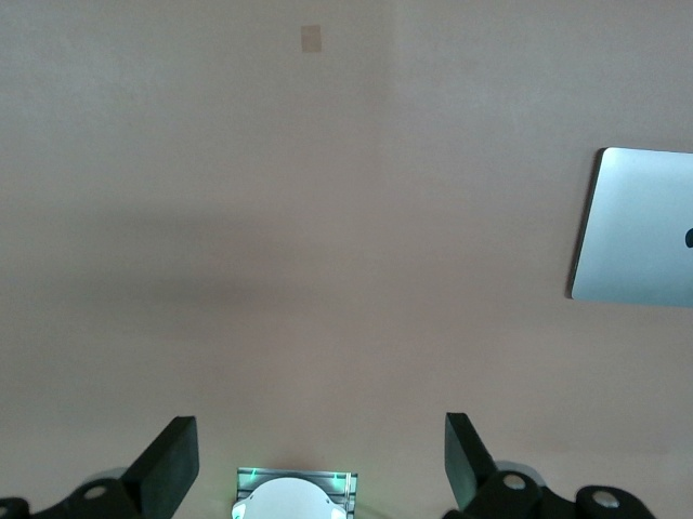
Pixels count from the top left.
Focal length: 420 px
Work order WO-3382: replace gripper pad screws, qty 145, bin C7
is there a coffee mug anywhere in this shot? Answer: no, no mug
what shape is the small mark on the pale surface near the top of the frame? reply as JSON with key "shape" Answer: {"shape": "rectangle"}
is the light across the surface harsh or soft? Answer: soft and diffuse
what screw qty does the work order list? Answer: 145 screws
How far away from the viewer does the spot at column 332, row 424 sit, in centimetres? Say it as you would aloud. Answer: sixty-five centimetres
